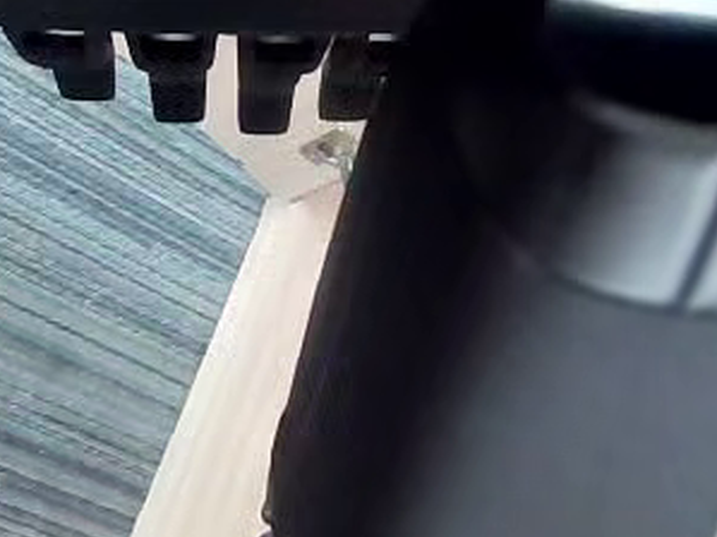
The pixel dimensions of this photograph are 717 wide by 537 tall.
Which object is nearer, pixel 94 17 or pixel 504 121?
pixel 504 121

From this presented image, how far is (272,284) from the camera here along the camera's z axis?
61.9 centimetres

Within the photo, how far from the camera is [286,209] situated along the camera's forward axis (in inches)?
25.27

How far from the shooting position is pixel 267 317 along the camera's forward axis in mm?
611

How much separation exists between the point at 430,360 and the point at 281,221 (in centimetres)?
59.8

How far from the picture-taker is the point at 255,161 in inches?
23.85

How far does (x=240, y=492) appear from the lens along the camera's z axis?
58.1cm

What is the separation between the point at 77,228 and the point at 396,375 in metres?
0.573

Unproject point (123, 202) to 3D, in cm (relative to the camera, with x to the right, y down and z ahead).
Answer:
(-20.5, -5.7, 59.9)

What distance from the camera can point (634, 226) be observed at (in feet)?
0.143

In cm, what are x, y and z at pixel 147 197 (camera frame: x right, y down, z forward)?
(-18.7, -6.2, 61.2)

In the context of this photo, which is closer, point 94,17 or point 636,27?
point 636,27

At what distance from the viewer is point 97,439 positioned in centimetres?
57.1

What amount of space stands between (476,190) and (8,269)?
1.864ft

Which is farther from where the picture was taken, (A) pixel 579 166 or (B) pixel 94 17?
(B) pixel 94 17

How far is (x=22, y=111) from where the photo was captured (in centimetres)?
55.2

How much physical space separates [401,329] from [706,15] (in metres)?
0.028

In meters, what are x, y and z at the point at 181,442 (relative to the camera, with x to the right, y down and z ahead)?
(-0.149, 0.145, 0.596)

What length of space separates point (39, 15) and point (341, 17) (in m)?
0.032

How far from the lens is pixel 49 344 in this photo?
0.553m

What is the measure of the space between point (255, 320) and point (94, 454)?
0.171 metres
